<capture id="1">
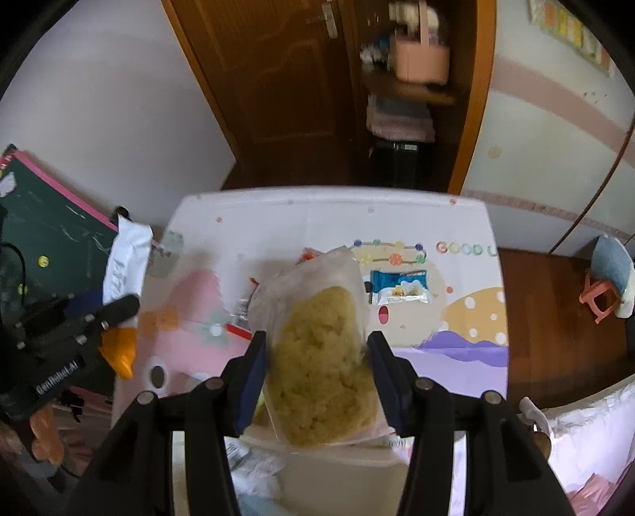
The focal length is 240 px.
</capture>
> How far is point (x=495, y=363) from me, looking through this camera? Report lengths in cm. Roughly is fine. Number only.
24
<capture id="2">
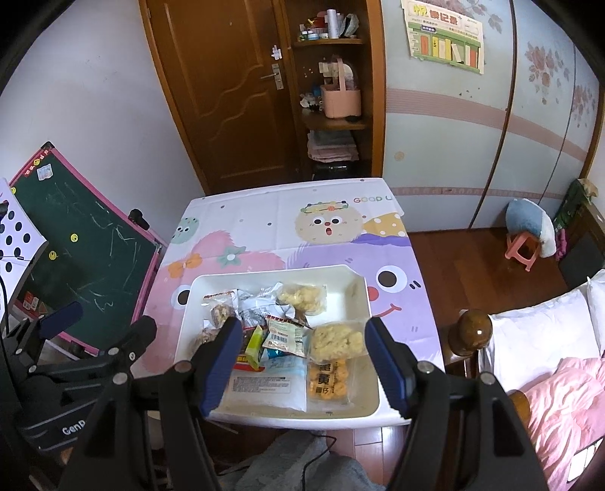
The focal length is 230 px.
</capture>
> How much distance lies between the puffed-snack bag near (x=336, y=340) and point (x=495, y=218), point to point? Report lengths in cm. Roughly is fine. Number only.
166
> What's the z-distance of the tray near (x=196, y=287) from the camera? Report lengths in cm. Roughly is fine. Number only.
40
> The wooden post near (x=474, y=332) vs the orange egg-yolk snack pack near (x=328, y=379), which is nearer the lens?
orange egg-yolk snack pack
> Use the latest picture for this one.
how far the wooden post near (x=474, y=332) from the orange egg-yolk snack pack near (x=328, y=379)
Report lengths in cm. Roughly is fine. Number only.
40
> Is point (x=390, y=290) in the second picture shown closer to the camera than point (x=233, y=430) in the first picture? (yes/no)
No
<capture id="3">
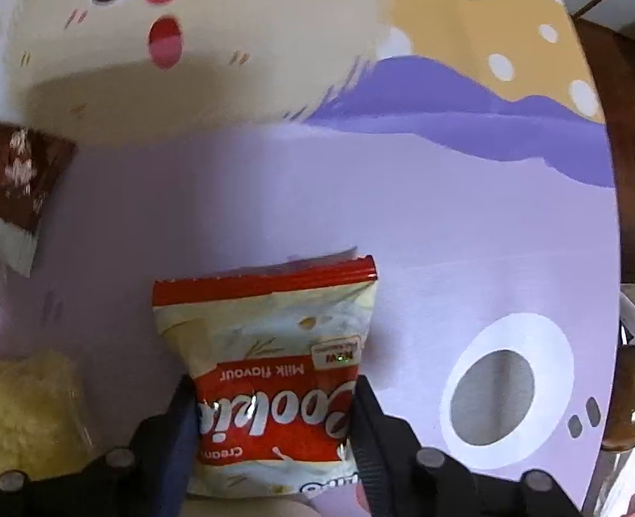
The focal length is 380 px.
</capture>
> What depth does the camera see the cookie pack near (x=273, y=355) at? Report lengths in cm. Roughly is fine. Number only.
11
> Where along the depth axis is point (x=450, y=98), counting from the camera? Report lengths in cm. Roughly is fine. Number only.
13
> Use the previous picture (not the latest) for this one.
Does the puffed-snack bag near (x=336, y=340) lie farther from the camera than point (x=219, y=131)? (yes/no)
No
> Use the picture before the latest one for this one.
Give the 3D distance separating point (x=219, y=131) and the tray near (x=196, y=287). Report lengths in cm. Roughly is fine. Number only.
144
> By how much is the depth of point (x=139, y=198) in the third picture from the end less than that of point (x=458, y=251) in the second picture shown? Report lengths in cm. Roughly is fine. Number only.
42
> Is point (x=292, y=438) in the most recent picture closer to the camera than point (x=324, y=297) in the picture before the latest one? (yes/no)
Yes
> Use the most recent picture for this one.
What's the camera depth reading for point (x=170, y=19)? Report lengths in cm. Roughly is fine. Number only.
12
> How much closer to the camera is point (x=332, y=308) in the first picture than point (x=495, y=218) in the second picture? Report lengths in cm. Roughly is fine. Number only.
110
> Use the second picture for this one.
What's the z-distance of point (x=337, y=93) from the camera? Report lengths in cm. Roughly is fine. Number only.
84
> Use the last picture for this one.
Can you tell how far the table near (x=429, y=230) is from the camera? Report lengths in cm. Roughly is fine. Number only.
13
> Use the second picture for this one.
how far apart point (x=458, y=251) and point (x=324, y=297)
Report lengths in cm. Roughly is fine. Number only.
125
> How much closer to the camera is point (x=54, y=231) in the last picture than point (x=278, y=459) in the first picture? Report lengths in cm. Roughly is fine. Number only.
10
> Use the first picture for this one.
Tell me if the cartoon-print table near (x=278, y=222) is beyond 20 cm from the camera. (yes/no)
Yes
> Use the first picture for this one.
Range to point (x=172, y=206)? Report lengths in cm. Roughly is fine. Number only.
103
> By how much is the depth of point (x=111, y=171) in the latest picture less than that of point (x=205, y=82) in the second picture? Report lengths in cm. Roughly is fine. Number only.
96
